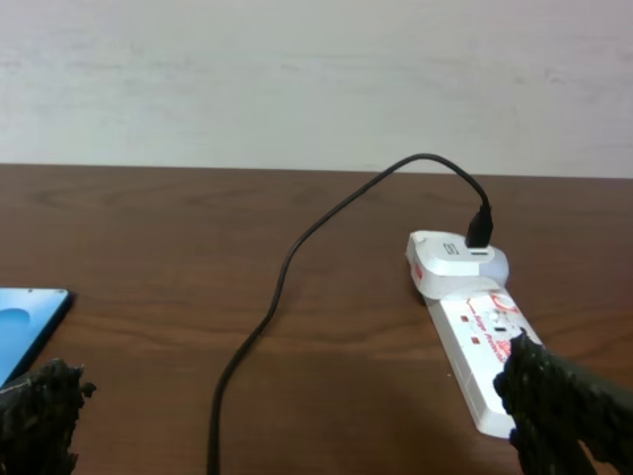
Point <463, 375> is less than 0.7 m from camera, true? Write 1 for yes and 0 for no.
1
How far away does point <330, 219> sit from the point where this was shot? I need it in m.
0.504 m
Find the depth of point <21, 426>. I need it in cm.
7.3 cm
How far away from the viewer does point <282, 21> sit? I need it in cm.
51.7 cm
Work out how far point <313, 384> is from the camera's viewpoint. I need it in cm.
30.0 cm
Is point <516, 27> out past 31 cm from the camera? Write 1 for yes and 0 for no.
1
